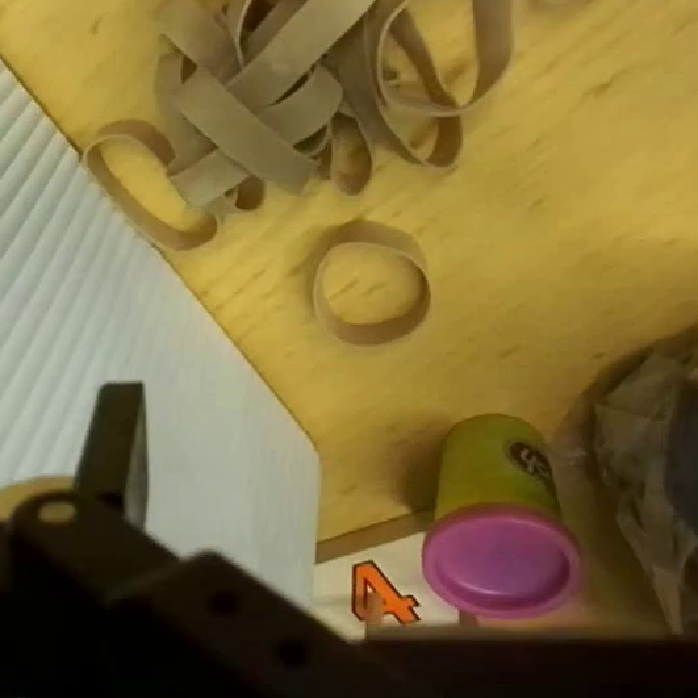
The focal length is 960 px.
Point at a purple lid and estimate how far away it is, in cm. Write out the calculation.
Pixel: (502, 560)
Edge pixels: (422, 561), (580, 561)
Size in the image = 580 − 422 = 158 px
True size ≈ 5.1 cm
Distance from the camera = focal length × true size / size in the image = 960 × 5.1 / 158 = 31.0 cm
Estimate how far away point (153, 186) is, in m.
0.32
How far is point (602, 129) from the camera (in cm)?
27.8
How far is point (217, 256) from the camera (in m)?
0.33
